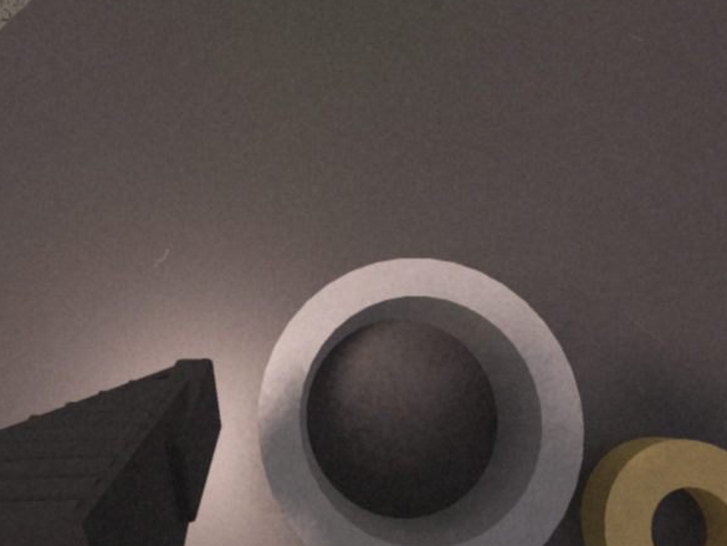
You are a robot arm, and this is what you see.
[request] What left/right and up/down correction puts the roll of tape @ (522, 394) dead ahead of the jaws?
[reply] Right 3.5 centimeters; down 5.5 centimeters
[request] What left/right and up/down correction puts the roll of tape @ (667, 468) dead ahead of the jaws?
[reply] Right 9.0 centimeters; down 8.4 centimeters
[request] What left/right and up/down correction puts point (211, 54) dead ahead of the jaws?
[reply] Left 8.6 centimeters; up 4.8 centimeters
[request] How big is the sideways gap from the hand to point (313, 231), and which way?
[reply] Left 3.8 centimeters
